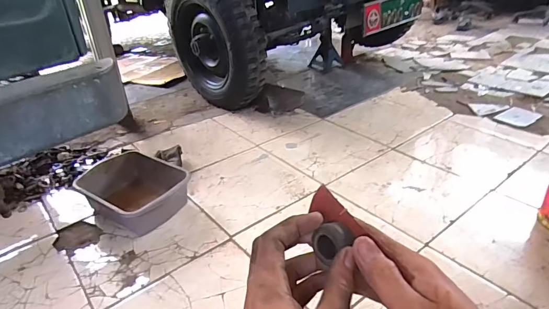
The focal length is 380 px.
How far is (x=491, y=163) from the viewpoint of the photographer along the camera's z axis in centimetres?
146.2

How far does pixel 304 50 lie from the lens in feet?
9.367

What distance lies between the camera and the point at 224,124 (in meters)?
1.842

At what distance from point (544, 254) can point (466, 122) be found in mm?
854

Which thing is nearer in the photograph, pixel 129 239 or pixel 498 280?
pixel 498 280

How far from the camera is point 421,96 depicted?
201.9 cm

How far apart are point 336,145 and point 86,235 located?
39.93 inches

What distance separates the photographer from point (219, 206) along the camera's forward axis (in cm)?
128.3

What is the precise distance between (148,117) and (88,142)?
1.036 feet

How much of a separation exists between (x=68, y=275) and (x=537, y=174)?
1.657 metres

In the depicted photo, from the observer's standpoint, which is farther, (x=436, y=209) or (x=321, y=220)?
(x=436, y=209)

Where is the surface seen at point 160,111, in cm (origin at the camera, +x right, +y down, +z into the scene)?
(-59.7, -22.3, 198.5)

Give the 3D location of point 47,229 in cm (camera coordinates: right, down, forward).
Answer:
(-74.6, 24.5, 124.6)

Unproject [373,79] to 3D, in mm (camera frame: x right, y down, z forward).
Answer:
(581, -442, 2238)

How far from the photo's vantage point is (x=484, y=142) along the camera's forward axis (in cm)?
161.6

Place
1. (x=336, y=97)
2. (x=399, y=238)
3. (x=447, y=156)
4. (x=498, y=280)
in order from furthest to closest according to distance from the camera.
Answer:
(x=336, y=97), (x=447, y=156), (x=399, y=238), (x=498, y=280)

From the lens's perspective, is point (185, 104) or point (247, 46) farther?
point (185, 104)

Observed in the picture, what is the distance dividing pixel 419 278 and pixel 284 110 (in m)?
1.757

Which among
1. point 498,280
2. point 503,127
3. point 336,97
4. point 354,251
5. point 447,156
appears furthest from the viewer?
point 336,97

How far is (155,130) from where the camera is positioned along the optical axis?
5.975ft

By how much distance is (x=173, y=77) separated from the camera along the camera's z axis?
2447 mm

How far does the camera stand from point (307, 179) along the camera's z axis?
1398mm

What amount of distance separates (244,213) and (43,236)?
0.642 metres
